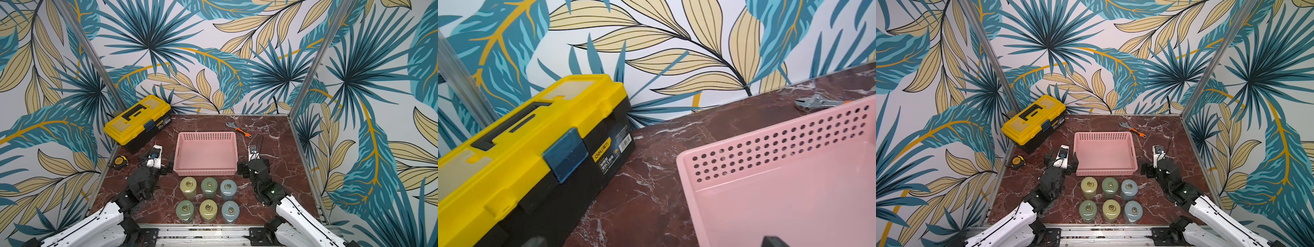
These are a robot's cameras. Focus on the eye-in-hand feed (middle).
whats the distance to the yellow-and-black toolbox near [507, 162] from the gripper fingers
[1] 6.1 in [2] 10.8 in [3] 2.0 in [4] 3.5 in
[2]
